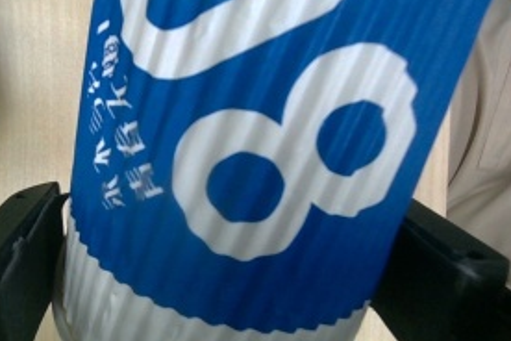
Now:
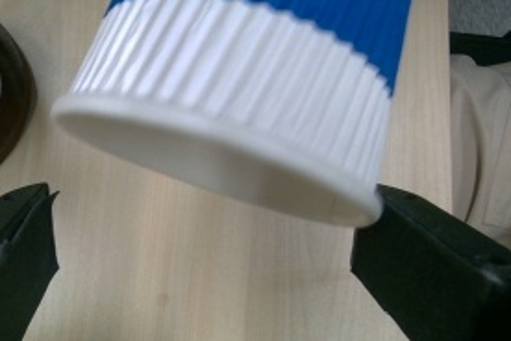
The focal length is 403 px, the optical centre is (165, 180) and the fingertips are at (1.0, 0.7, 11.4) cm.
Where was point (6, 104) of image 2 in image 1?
out of view
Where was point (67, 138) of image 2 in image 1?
[31, 115]
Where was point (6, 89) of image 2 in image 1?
out of view
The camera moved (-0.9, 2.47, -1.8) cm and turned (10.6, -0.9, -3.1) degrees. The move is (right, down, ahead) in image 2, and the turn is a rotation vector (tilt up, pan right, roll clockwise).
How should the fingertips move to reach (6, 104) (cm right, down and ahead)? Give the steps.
Match in image 1: out of view, so can't triangulate
Depth by eye ≈ 20.6 cm
Right of the camera = (x − centre x) × depth / focal length = (6 − 165) × 20.6 / 403 = -8.1 cm
Down from the camera = (y − centre y) × depth / focal length = (104 − 180) × 20.6 / 403 = -3.9 cm
Offset = (right, down, depth) − fingertips = (-8.1, -3.9, 20.6) − (1.0, 0.7, 11.4) = (-9.1, -4.6, 9.2) cm
Between the fingers? no
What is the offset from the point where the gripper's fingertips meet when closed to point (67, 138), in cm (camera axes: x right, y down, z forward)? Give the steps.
Match in image 1: (31, 115)
Lens distortion: small
Corrected for the turn = (31, 115) rotated by (-10.6, 0.9, 3.1) degrees = (41, 183)
Parallax in y = 183 − 138 = 45 px
Pixels from centre = 183 − 180 = 3 px
Depth = (focal length × move down − pixels from centre × move ahead) / parallax = (403 × 2.47 − 3 × (-1.8)) / 45 = (995.41 − (-5.4)) / 45 = 1000.81 / 45 = 22.2 cm
Right of the camera = (x − centre x) × depth / focal length = (67 − 165) × 22.2 / 403 = -5.4 cm
Down from the camera = (y − centre y) × depth / focal length = (138 − 180) × 22.2 / 403 = -2.3 cm
Offset = (right, down, depth) − fingertips = (-5.4, -2.3, 22.2) − (1.0, 0.7, 11.4) = (-6.4, -3.0, 10.8) cm
Between the fingers? no
